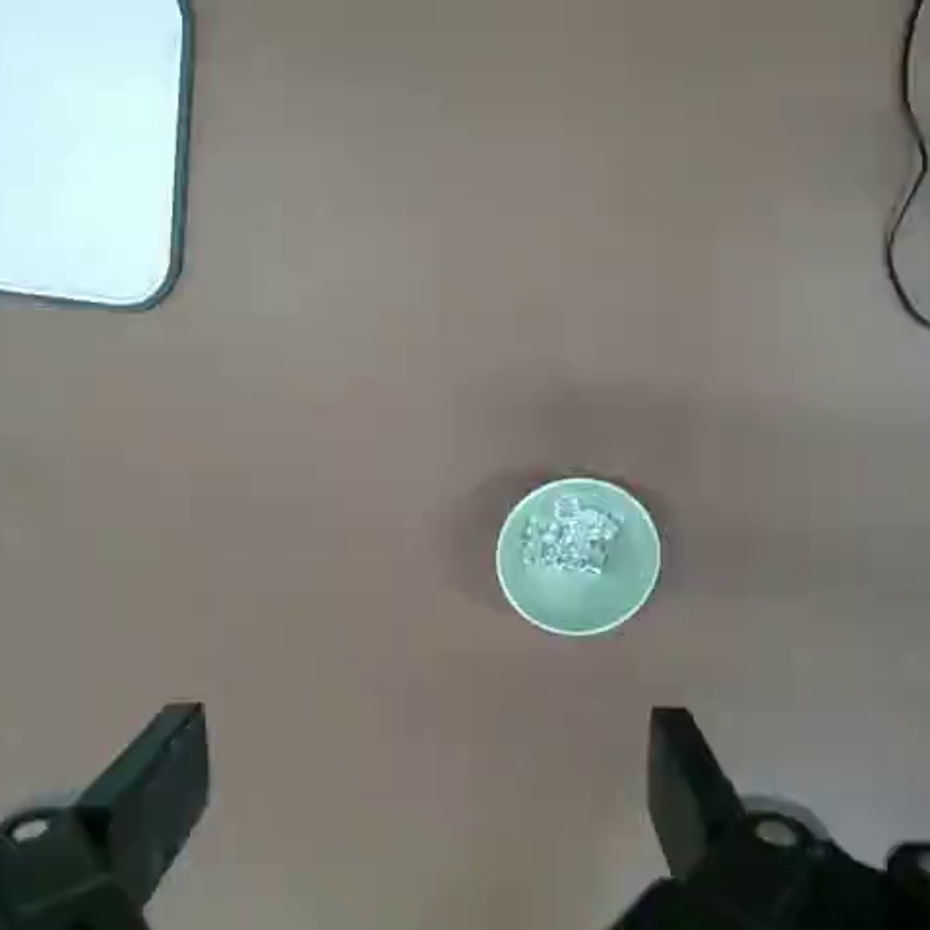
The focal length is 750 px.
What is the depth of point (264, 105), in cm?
55.3
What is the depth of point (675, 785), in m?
0.120
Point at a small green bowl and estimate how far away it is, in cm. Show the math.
Pixel: (560, 601)
Edges: (496, 557), (659, 557)
Apparent span = 659 - 496 = 163 px
Real span ≈ 12.1 cm
Depth = focal length · real span / apparent span = 750 · 12.1 / 163 = 55.7 cm
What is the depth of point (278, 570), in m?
0.617
